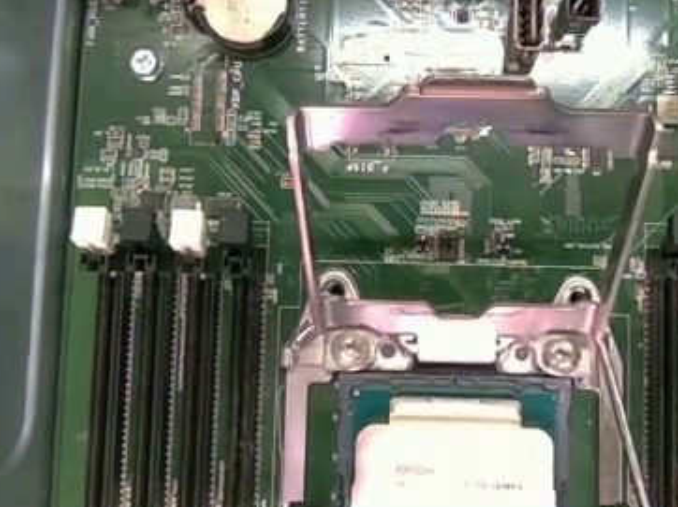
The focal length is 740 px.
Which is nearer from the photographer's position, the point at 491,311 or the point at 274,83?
the point at 491,311

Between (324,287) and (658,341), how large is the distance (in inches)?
3.01

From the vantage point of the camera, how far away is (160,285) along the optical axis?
0.171 metres

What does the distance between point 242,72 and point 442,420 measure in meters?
0.093

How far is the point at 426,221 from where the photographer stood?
0.171 m

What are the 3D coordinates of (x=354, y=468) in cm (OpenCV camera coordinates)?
(0.4, 4.6, 16.3)

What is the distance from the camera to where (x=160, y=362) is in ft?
0.565

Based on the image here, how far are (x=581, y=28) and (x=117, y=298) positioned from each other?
123mm

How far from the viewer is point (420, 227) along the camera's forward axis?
17.1cm

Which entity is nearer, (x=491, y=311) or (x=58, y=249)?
(x=491, y=311)

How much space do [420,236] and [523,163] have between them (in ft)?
0.097

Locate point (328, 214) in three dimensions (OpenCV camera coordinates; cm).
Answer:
(-0.2, -0.9, 17.3)

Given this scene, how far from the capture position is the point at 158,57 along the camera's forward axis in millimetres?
179

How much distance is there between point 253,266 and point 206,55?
0.170 ft

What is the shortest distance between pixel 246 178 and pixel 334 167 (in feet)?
0.068

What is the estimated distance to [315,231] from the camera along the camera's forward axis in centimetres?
17.3

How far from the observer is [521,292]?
0.549ft

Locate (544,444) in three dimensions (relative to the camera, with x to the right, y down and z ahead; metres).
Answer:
(0.044, 0.041, 0.157)

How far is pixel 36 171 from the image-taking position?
0.171 metres

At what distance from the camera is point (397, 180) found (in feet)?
0.563
